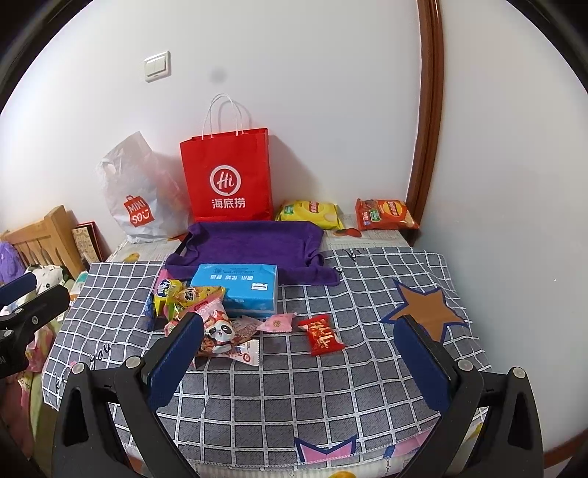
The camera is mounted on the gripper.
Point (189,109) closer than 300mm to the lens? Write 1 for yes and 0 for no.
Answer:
0
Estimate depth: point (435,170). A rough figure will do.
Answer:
around 574mm
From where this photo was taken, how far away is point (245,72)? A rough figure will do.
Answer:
around 458mm
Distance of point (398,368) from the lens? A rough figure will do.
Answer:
around 288mm
